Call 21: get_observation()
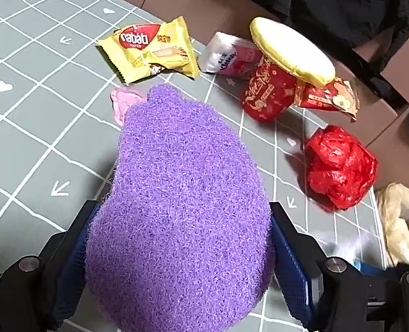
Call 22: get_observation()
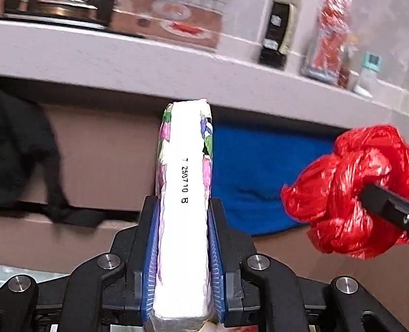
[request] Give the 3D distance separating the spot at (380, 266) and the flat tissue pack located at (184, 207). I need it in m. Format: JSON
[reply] {"result_m": 0.524}
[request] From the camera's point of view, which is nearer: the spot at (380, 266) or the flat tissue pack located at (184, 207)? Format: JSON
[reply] {"result": "flat tissue pack located at (184, 207)"}
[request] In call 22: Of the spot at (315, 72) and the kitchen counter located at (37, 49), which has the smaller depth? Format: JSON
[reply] {"result": "kitchen counter located at (37, 49)"}
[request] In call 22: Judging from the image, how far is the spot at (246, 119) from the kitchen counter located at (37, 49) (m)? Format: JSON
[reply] {"result_m": 0.253}
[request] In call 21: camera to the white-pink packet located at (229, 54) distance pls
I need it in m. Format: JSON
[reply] {"result_m": 0.332}
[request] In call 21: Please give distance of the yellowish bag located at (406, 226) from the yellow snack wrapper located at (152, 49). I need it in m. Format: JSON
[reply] {"result_m": 0.443}
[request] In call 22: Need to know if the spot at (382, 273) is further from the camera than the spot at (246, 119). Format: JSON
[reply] {"result": true}
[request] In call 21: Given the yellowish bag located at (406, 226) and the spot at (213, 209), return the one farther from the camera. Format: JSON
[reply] {"result": "yellowish bag located at (406, 226)"}
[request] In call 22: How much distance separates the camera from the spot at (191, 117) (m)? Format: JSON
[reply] {"result_m": 0.142}
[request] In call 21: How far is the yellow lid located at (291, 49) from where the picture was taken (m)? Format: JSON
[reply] {"result_m": 0.275}
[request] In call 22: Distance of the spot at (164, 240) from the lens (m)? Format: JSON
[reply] {"result_m": 0.099}
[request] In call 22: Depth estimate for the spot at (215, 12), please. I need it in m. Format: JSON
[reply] {"result_m": 0.832}
